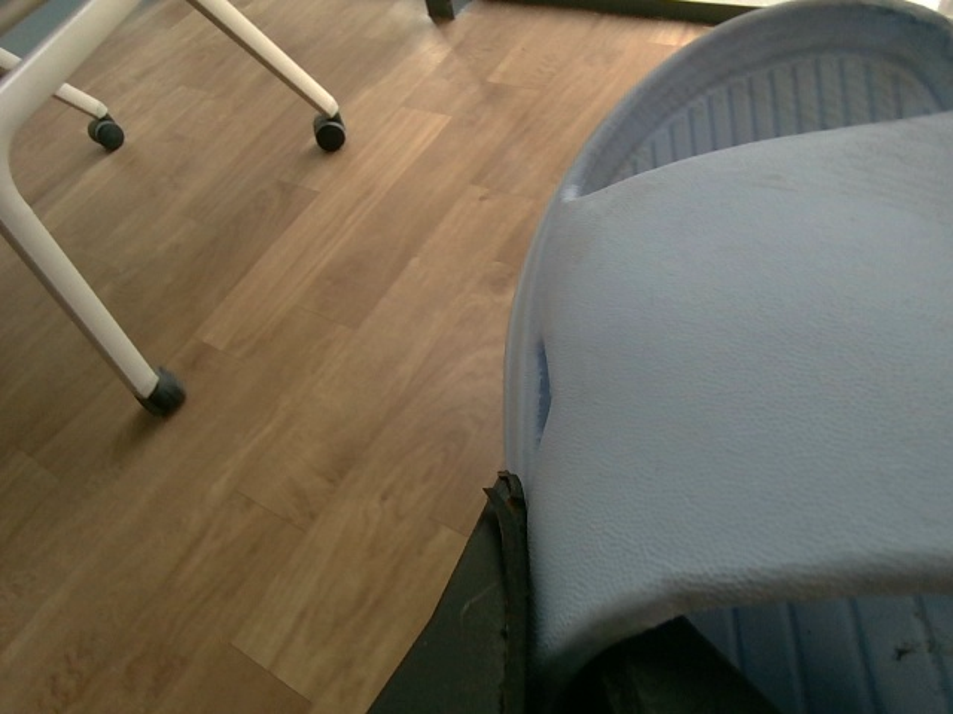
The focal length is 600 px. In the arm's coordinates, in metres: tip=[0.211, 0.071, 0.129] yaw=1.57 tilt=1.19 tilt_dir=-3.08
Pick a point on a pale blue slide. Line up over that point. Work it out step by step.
Pale blue slide: at (745, 371)
Spot straight below the gripper: (527, 489)
Offset right in the picture ≈ 0.026 m
Offset up in the picture ≈ -0.005 m, after correcting for the viewing angle (in raw pixels, the point is above the landing spot)
Picture right, in the arm's axes = (cos(yaw), sin(yaw)) = (cos(1.57), sin(1.57)) = (0.001, 1.000)
Picture up, in the arm's axes = (-sin(yaw), cos(yaw)) = (-1.000, 0.001)
Move = offset right × picture right + offset up × picture up = 0.026 × (0.001, 1.000) + (-0.005) × (-1.000, 0.001) = (0.005, 0.026) m
New position = tip + move = (0.211, 0.071) + (0.005, 0.026) = (0.216, 0.097) m
Length of the move = √(0.005² + 0.026²) = 0.026 m
Lined up before the move (within 0.02 m)? 0.026 ≥ 0.02, so no
